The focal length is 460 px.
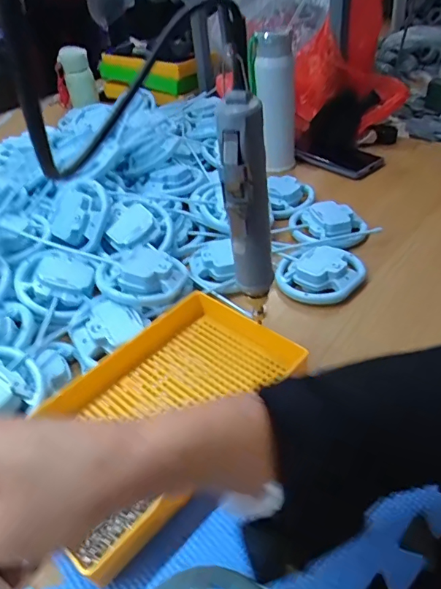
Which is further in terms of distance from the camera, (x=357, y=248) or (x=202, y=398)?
(x=357, y=248)

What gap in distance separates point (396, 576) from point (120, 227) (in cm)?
46.6

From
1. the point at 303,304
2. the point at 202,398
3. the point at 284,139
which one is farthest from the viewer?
the point at 284,139

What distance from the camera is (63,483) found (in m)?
0.187

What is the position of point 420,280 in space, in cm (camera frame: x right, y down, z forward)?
(28.4, -1.9, 65.2)

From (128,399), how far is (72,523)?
250 mm

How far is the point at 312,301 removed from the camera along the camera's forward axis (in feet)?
1.745

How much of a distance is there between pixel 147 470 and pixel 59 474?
3.6 centimetres

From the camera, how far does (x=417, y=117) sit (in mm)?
1095

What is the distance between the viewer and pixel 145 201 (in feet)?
2.080

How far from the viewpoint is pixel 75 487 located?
18.7cm

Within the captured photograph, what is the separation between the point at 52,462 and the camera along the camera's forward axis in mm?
189

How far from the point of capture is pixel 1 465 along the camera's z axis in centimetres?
18.5

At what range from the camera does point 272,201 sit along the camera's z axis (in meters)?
0.708

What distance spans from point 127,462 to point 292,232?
1.628ft

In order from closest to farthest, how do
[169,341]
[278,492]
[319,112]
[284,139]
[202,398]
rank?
[278,492], [202,398], [169,341], [284,139], [319,112]

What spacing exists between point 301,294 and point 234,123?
0.285 meters

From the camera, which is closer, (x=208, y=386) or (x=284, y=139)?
(x=208, y=386)

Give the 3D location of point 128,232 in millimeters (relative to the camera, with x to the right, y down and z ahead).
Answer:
(-118, -79, 588)

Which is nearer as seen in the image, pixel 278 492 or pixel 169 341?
pixel 278 492

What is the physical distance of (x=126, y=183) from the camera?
766mm

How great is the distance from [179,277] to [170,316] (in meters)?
0.062

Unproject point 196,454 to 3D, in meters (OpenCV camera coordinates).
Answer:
(-0.011, 0.072, 0.207)
